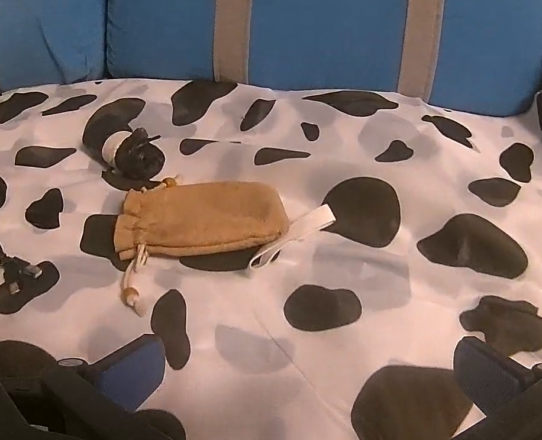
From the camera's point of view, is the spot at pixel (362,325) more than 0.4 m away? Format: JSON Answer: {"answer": false}
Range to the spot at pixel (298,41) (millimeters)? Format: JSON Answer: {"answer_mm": 492}
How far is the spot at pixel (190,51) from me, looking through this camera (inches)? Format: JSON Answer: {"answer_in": 20.6}
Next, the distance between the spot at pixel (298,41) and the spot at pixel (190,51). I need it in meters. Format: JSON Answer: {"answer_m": 0.136}
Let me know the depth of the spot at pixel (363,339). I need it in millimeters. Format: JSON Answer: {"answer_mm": 262}
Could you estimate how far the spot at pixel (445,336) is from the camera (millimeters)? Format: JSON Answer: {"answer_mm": 266}
